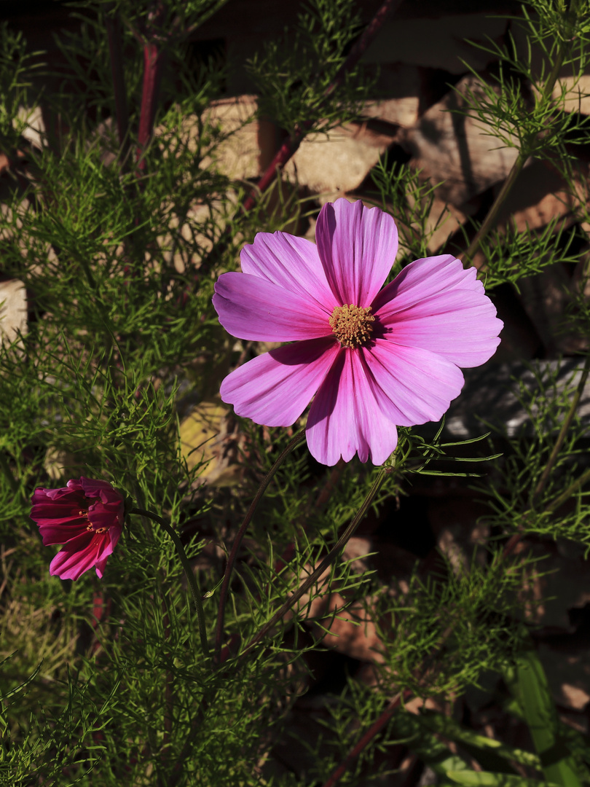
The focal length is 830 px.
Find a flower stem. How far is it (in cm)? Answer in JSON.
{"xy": [241, 538], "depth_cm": 22.0}
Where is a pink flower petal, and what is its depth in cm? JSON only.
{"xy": [441, 311], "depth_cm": 21.7}
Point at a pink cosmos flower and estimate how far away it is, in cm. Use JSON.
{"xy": [352, 334], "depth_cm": 22.0}
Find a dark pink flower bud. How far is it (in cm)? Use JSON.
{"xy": [79, 524], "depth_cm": 23.0}
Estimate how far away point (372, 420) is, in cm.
21.0
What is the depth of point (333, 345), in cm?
22.6
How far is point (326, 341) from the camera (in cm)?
22.7
